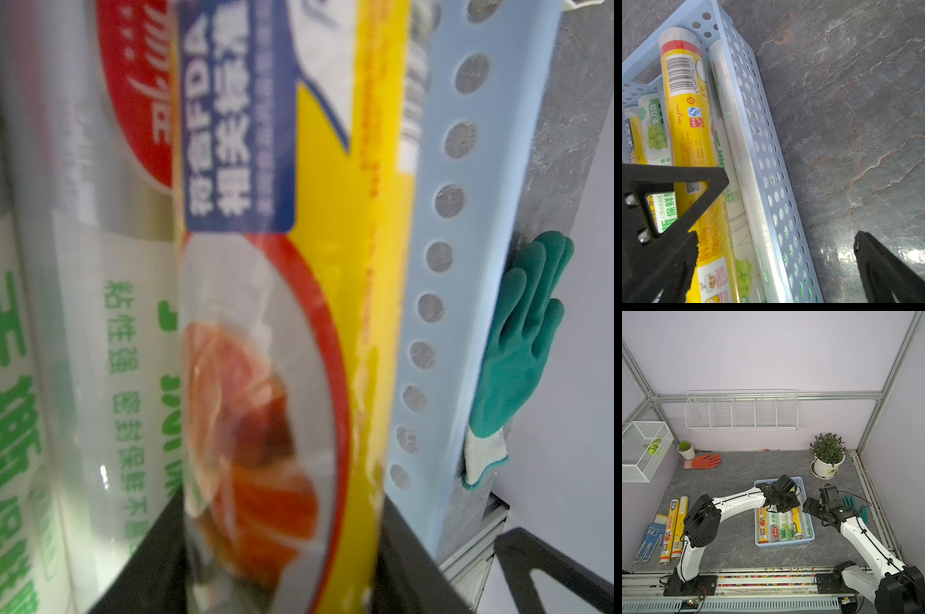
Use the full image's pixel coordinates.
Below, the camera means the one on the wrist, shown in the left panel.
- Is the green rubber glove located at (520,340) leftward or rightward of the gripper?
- Right, as far as I can tell.
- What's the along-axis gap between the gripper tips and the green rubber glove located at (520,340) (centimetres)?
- About 17.5 centimeters along the axis.
